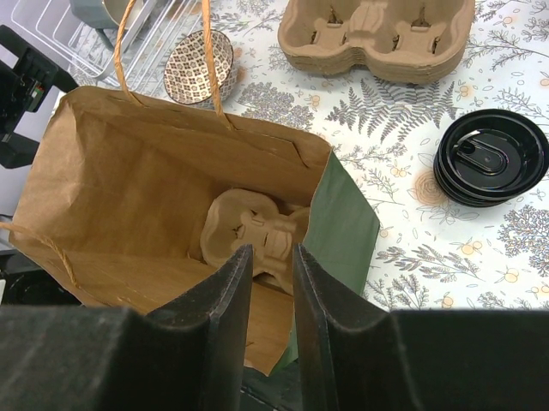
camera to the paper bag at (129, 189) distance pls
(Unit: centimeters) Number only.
31.7
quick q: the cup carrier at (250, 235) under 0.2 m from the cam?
no
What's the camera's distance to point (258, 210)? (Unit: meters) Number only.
0.426
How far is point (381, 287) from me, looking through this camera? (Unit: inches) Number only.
15.3
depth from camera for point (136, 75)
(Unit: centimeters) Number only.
60.9
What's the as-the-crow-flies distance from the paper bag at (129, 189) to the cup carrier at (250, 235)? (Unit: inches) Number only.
6.4
